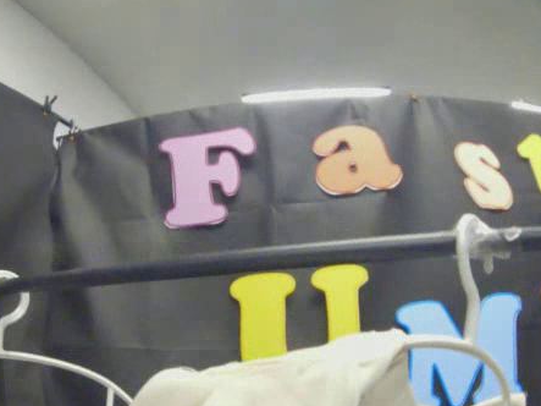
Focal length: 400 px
what is distance between the black rail at (297, 252) and pixel (307, 225) The real-world distance between the black rail at (297, 252) and pixel (307, 225) is approximately 0.737 m.
How far into the scene is the black rail at (297, 252), counting from the camera? The image puts the black rail at (297, 252) at a depth of 0.276 m.
From where the camera sits, does pixel (255, 129) lie nearer than pixel (307, 225)? Nope
Is pixel (105, 274) farther from the camera than pixel (89, 232), or is it the other way around? Of pixel (105, 274) and pixel (89, 232), the one sitting further away is pixel (89, 232).
how far away is pixel (183, 132) from the camera in this shot Pixel (183, 132) is at a depth of 1.255 m.
How much distance separates the camera from pixel (166, 151)? The distance from the camera to pixel (166, 151) is 1.225 m.
